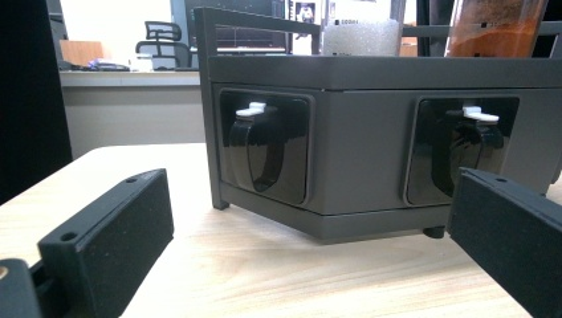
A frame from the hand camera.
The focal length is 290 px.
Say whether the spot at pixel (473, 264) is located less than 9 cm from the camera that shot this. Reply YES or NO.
NO

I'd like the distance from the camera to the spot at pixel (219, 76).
17.5 cm

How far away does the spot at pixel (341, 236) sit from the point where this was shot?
16.4 cm

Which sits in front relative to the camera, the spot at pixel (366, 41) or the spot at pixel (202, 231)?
the spot at pixel (366, 41)

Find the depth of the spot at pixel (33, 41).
92.4 cm

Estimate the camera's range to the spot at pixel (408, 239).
18.4 cm

